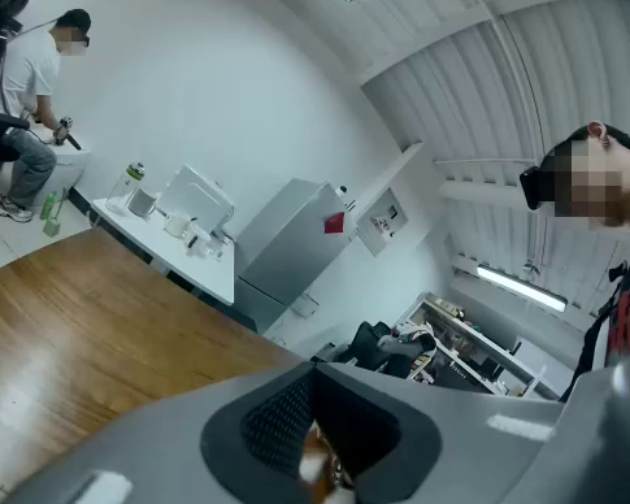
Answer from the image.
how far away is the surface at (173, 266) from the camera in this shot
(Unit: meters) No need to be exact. 0.6 meters, roughly.
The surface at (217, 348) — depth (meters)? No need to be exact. Close to 0.5 meters.
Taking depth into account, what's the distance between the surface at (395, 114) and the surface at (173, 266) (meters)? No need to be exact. Looks like 2.6 meters.
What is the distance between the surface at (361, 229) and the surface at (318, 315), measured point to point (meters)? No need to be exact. approx 1.0 meters
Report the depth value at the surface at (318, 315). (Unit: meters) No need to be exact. 2.1 meters or so.
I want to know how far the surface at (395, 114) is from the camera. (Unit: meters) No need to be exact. It's about 2.0 meters away.
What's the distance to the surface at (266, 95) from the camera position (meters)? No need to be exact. Close to 1.5 meters.
